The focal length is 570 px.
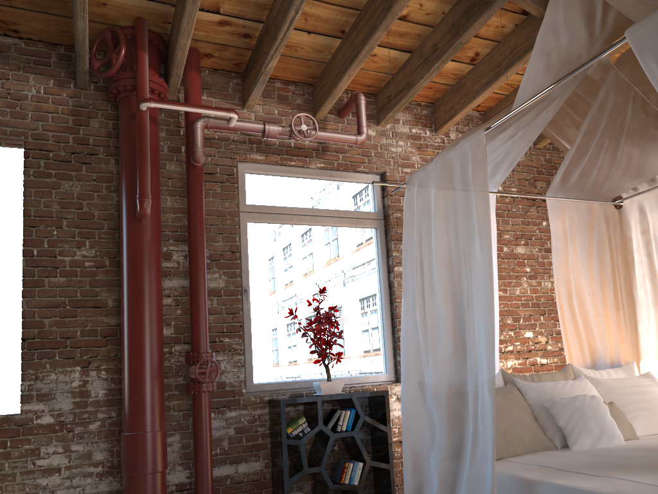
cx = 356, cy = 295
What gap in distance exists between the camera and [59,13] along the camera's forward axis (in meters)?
3.61

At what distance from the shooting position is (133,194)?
12.1 feet

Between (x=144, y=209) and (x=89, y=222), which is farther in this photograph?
(x=89, y=222)

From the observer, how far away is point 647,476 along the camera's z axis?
90.9 inches

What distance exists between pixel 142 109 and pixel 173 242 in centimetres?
93

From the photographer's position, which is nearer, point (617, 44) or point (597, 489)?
point (617, 44)

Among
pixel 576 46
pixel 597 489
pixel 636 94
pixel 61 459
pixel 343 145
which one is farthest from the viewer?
pixel 343 145

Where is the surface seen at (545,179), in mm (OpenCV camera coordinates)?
(1872, -1166, 5659)

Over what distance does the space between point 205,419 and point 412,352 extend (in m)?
1.51

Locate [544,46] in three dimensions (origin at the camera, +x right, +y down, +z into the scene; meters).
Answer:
(0.87, -1.16, 2.65)

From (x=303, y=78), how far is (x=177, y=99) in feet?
3.36

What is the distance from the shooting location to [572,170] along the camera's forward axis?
3.73 meters

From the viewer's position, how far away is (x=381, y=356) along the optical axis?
4715 millimetres

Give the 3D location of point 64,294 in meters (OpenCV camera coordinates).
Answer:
(-1.92, -0.01, 3.72)

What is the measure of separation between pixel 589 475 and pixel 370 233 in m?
2.88

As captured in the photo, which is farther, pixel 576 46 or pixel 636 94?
pixel 636 94

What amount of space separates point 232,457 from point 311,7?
3.12 m

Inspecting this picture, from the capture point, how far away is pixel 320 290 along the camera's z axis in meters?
4.31

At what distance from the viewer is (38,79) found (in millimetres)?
3838

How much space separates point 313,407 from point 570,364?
1796mm

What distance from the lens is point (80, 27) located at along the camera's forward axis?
11.0 ft

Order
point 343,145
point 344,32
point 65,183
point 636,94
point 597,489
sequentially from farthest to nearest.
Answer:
point 343,145 → point 344,32 → point 65,183 → point 636,94 → point 597,489

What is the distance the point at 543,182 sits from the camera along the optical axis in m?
5.65
